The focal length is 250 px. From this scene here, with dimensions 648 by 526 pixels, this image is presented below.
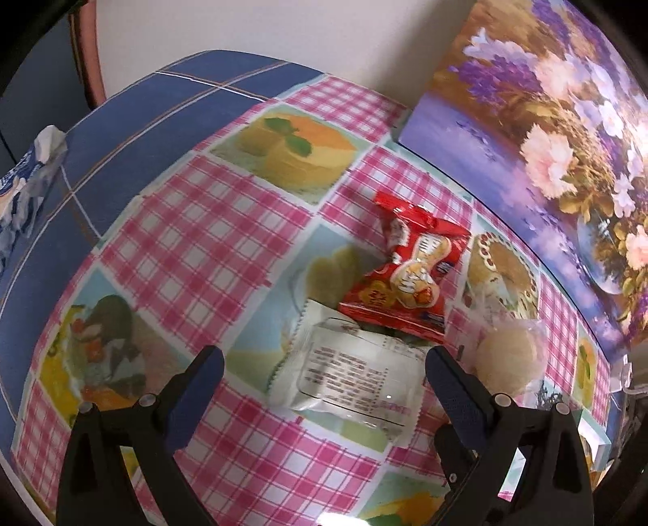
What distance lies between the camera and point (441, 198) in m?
0.216

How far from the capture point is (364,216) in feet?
0.613

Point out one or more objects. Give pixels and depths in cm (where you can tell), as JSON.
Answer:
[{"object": "white packet", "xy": [348, 374], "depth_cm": 12.4}, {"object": "flower painting", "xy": [547, 141]}, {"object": "table", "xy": [195, 242], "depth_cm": 15.3}, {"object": "tissue pack", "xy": [28, 177]}, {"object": "red snack bag", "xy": [409, 268], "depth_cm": 12.8}]

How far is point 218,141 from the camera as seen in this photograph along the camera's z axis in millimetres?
193

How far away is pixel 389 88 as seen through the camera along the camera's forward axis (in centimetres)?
27.6

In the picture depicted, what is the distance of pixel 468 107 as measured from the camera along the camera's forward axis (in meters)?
0.173

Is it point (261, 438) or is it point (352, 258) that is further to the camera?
point (352, 258)

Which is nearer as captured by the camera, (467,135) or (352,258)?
(352,258)

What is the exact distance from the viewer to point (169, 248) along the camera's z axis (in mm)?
147

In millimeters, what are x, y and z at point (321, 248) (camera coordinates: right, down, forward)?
(-1, -20, 169)

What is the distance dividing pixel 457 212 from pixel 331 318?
6.62 inches

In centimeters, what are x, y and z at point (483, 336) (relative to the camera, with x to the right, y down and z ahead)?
(13.0, 4.8, 16.8)

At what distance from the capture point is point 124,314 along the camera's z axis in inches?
4.90

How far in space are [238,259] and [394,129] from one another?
241 mm

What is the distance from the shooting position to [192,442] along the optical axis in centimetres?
10.6

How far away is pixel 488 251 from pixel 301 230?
18.1cm

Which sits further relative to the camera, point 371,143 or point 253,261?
point 371,143

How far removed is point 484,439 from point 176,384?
106 millimetres
